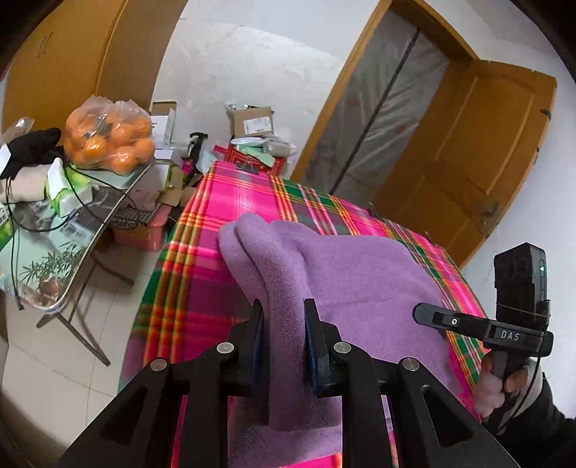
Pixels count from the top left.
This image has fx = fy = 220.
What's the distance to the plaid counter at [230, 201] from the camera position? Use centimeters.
32.9 cm

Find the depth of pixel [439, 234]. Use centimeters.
108.5 cm

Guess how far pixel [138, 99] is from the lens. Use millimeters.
725 mm

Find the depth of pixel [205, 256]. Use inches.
9.0 in

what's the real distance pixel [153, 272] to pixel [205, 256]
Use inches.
2.4 in

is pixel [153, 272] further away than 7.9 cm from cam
yes

